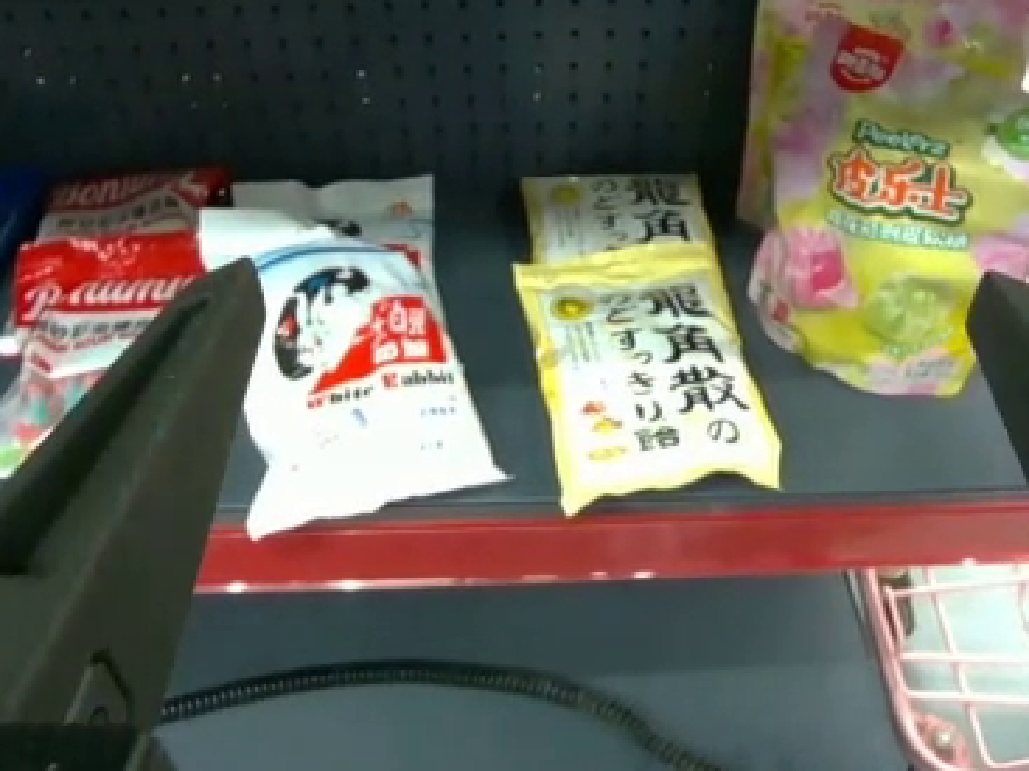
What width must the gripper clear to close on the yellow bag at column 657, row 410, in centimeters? 11.9 cm wide.
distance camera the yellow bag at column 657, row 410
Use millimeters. The yellow bag at column 657, row 410 sits about 521 mm away.
